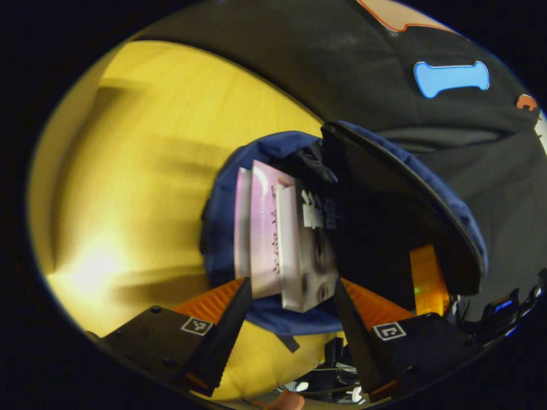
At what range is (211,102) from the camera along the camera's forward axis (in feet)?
0.829

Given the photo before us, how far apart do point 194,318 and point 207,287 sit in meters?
0.134

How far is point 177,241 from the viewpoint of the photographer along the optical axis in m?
0.183

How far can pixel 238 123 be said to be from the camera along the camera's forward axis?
0.286 meters

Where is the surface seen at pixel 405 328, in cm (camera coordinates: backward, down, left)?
(-5.0, 6.8, -6.0)

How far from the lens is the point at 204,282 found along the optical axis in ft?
0.623

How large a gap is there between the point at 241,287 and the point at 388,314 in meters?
0.106

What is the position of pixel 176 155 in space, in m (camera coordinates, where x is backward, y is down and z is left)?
(-0.203, -0.072, 0.126)

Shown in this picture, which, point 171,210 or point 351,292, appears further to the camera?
point 171,210

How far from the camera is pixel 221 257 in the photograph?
17.8cm

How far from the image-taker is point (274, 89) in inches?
14.87

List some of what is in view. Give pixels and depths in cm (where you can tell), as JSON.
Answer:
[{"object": "blue schoolbag", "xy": [220, 228], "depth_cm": 18.5}, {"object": "yellow table", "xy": [149, 142], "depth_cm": 17.7}, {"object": "pink book", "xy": [263, 228]}]

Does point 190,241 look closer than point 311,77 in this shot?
Yes

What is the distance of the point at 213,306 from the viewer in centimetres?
9.4

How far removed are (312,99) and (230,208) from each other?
0.426 m

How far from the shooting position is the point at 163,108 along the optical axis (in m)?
0.191

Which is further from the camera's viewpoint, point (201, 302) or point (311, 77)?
point (311, 77)

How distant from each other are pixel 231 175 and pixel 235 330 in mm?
172
